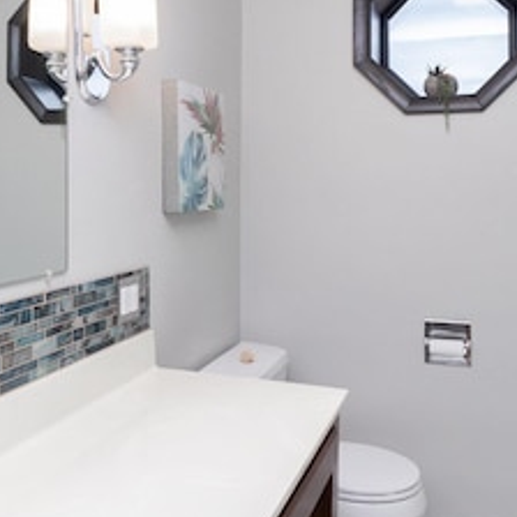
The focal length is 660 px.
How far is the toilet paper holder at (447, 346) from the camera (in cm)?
234.4
